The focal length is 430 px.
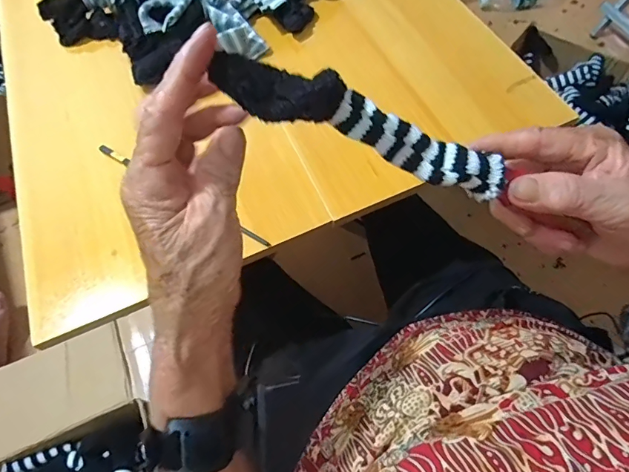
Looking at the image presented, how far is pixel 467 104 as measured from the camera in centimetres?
48.7

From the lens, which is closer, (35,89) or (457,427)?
(457,427)

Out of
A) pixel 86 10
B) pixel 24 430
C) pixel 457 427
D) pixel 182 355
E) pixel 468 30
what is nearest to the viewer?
pixel 182 355

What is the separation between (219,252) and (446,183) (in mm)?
132

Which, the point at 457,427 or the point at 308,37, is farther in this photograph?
the point at 308,37

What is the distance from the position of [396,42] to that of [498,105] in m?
0.154

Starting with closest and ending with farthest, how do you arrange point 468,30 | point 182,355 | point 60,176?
point 182,355 → point 60,176 → point 468,30

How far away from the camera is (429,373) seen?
0.298 metres

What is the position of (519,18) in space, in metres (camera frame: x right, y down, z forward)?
(0.620, -0.657, 1.272)

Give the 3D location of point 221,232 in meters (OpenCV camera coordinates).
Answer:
(-0.047, -0.002, 0.219)

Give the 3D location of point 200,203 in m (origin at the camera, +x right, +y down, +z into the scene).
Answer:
(-0.059, -0.017, 0.223)

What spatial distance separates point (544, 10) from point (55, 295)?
1.477m

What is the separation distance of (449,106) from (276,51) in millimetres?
235

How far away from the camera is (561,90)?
859mm

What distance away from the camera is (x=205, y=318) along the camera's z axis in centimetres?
22.8

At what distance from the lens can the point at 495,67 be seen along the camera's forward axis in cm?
50.3

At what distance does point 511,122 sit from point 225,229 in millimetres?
385

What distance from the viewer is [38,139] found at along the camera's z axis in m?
0.511

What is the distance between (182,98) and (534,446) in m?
0.248

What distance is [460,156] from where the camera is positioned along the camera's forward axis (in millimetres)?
241

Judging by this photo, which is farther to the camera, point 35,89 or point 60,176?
point 35,89

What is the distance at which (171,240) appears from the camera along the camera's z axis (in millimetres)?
215

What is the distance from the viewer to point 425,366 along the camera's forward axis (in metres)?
0.305
